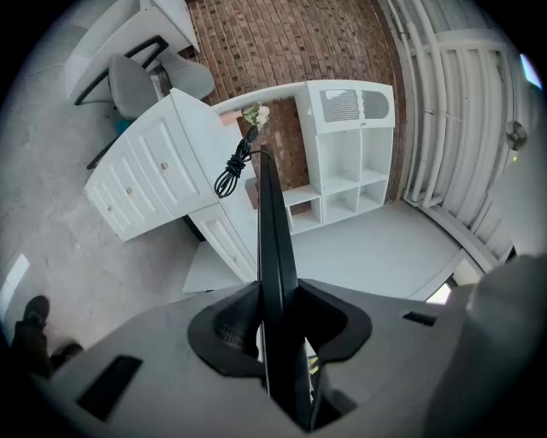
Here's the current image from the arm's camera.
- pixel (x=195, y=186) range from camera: 41 cm.
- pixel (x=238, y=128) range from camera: 79 cm.
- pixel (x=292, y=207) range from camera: 126 cm.
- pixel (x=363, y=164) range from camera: 103 cm.
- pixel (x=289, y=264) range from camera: 11 cm.
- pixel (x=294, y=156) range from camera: 102 cm.
